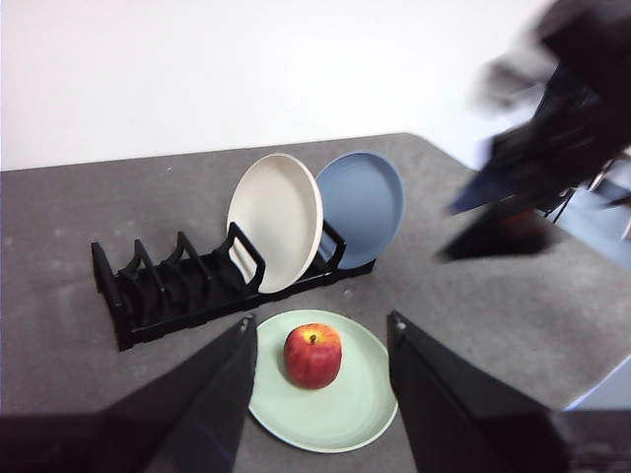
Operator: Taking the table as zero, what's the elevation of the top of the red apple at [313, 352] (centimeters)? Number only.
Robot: 6
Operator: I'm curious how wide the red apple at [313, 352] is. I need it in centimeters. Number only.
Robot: 7
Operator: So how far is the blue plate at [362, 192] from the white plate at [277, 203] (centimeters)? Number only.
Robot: 14
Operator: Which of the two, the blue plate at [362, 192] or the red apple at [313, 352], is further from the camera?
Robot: blue plate
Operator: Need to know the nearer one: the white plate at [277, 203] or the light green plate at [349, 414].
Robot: light green plate
